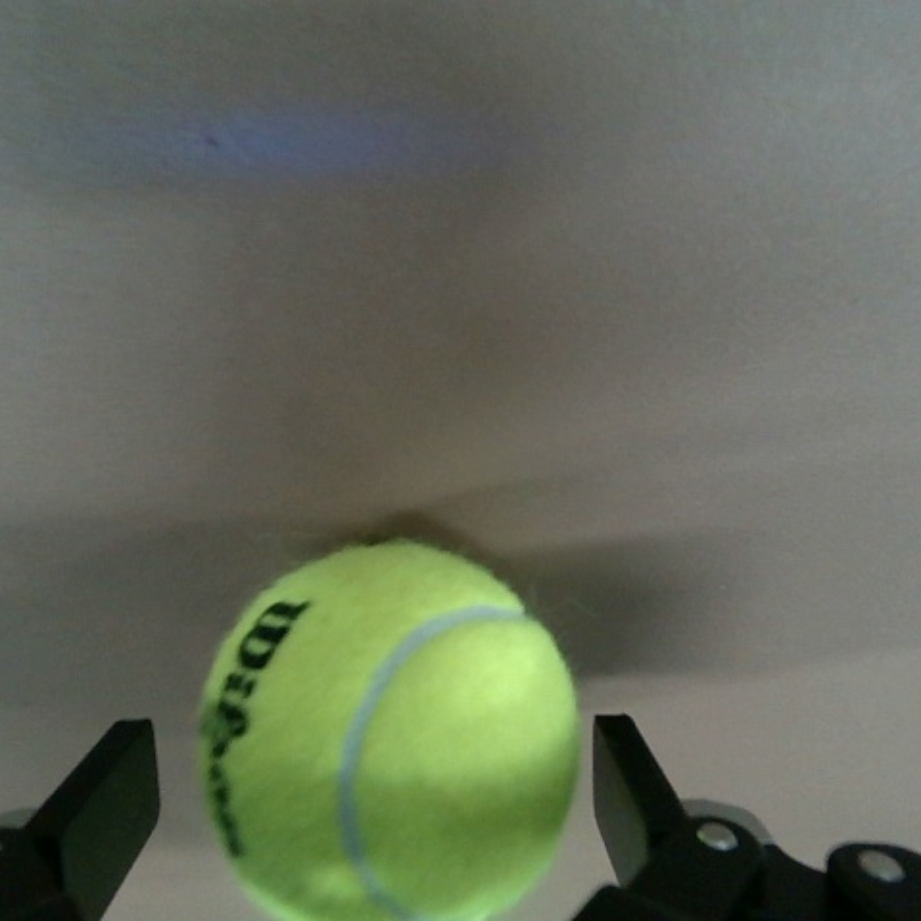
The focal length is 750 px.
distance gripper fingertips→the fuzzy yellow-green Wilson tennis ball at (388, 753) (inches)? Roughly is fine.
2
